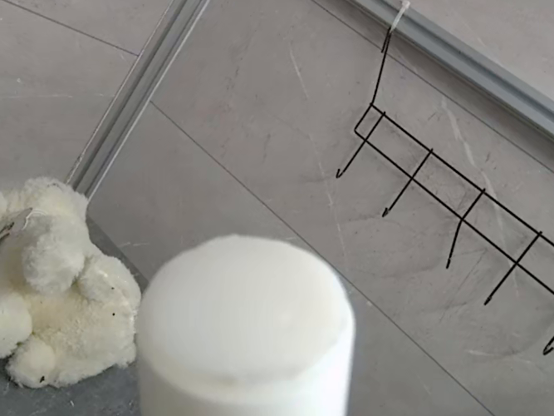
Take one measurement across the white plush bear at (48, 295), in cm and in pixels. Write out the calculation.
Actual span ≈ 20.4 cm
Edges: (45, 384), (53, 180)
Span in the image = √((53 - 45)² + (384 - 180)²) = 204 px
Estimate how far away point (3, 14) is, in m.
0.622
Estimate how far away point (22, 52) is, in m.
0.673
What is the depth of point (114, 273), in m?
0.515
